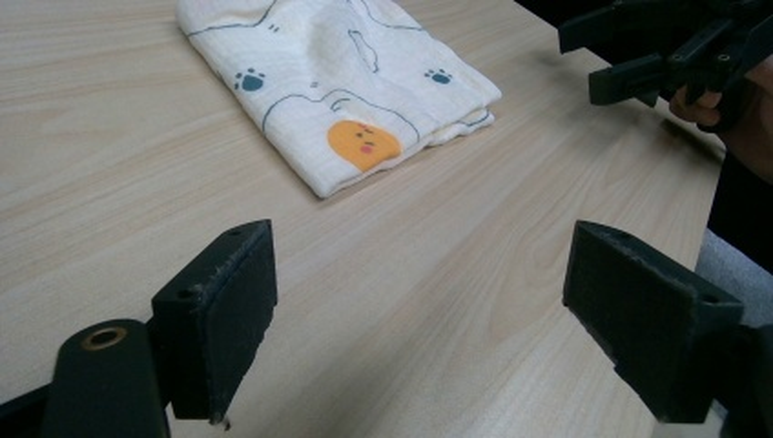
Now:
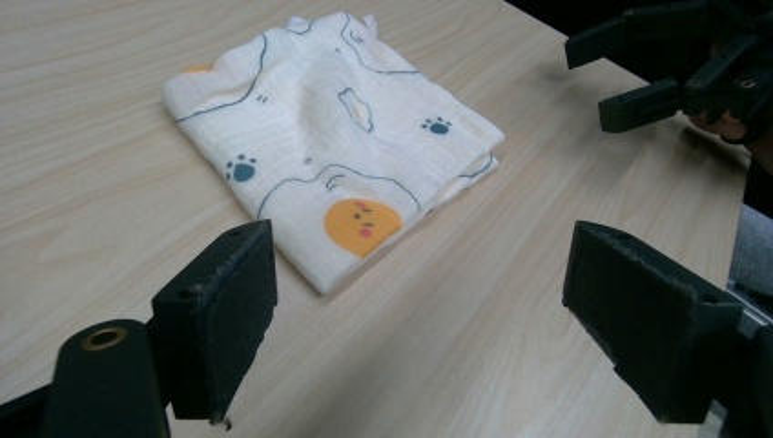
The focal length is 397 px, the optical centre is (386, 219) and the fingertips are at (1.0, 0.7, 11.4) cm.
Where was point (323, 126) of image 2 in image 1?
[332, 56]
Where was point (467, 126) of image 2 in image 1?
[467, 81]
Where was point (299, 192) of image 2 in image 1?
[305, 107]
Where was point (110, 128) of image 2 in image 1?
[121, 34]
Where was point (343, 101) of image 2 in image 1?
[353, 37]
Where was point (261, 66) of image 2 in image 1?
out of view
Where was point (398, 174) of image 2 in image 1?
[400, 107]
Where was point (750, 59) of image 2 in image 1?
[726, 38]
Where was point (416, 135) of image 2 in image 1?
[419, 81]
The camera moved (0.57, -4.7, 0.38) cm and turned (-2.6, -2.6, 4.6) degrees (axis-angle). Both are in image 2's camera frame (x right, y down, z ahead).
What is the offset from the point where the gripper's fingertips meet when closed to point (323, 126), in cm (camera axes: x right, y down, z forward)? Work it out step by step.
Match in image 1: (332, 56)
Lens distortion: small
Without the rotation = (332, 56) rotated by (2.6, 2.6, -4.6) degrees = (336, 40)
Parallax in y = 40 - 126 = -86 px
Pixels from centre = 40 - 219 = -179 px
Depth = (focal length · move down - pixels from centre · move ahead) / parallax = (397 · (-4.7) - (-179) · 0.38) / (-86) = (-1865.9 - (-68.02)) / (-86) = -1797.88 / (-86) = 20.9 cm
Right of the camera = (x - centre x) · depth / focal length = (323 - 386) · 20.9 / 397 = -3.3 cm
Down from the camera = (y - centre y) · depth / focal length = (126 - 219) · 20.9 / 397 = -4.9 cm
From the fingertips = (right, down, depth) - fingertips = (-3.3, -4.9, 20.9) - (1.0, 0.7, 11.4) = (-4.3, -5.6, 9.5) cm
Is that point where the fingertips would close? no
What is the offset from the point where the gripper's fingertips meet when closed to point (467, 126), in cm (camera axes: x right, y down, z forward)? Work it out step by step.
Match in image 1: (467, 81)
Lens distortion: small
Without the rotation = (467, 81) rotated by (2.6, 2.6, -4.6) degrees = (475, 52)
Parallax in y = 52 - 126 = -74 px
Pixels from centre = 52 - 219 = -167 px
Depth = (focal length · move down - pixels from centre · move ahead) / parallax = (397 · (-4.7) - (-167) · 0.38) / (-74) = (-1865.9 - (-63.46)) / (-74) = -1802.44 / (-74) = 24.4 cm
Right of the camera = (x - centre x) · depth / focal length = (467 - 386) · 24.4 / 397 = 5.0 cm
Down from the camera = (y - centre y) · depth / focal length = (126 - 219) · 24.4 / 397 = -5.7 cm
From the fingertips = (right, down, depth) - fingertips = (5.0, -5.7, 24.4) - (1.0, 0.7, 11.4) = (4.0, -6.4, 13.0) cm
Is that point where the fingertips would close? no
